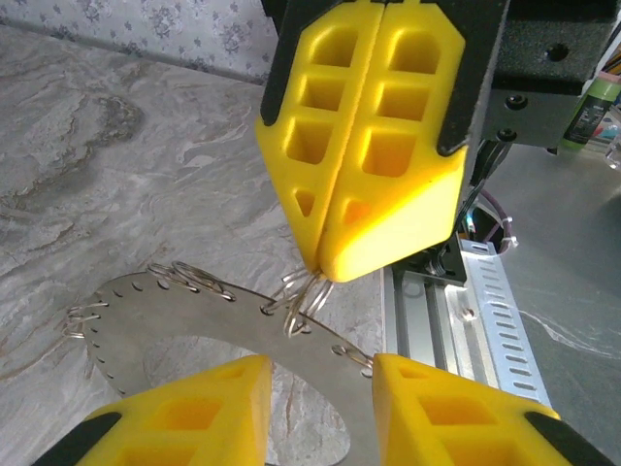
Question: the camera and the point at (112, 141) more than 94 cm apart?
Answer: no

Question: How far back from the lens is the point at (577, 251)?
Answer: around 42.9 cm

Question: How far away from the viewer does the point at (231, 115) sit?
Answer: around 50.0 cm

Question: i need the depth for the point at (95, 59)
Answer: around 53.8 cm

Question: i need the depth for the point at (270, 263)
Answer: around 32.9 cm

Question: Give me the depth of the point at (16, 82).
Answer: around 45.5 cm

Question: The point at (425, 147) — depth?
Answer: around 7.9 cm

